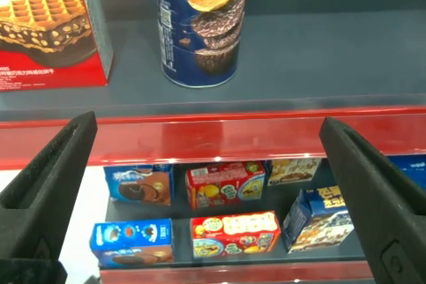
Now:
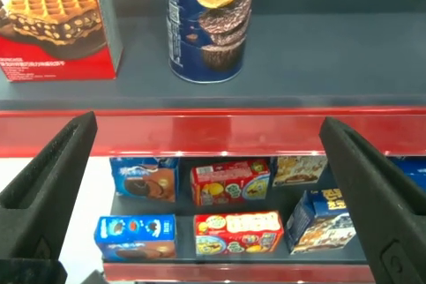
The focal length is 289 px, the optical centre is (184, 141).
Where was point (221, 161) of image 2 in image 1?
[216, 163]
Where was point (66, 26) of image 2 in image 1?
[54, 33]
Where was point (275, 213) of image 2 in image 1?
[272, 213]
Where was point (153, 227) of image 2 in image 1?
[150, 232]
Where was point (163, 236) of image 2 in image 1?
[160, 241]
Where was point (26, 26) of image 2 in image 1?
[12, 33]
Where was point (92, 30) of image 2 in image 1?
[81, 36]
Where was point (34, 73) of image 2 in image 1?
[22, 82]
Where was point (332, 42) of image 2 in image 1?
[325, 42]
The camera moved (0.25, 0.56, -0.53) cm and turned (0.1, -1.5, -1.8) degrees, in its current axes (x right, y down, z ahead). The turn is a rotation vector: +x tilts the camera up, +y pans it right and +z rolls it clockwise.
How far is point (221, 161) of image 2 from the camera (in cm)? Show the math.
Match in image 1: (216, 163)
Lens distortion: small
Corrected for the turn = (216, 163) rotated by (-0.1, 1.5, 1.8) degrees = (223, 165)
Shift in y = 165 - 161 = 4 px, too small to triangulate
Depth: about 52.5 cm
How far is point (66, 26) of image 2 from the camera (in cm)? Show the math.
Match in image 1: (54, 33)
Lens distortion: small
Corrected for the turn = (54, 33) rotated by (-0.1, 1.5, 1.8) degrees = (66, 31)
Shift in y = 31 - 26 = 5 px, too small to triangulate
Depth: about 21.1 cm
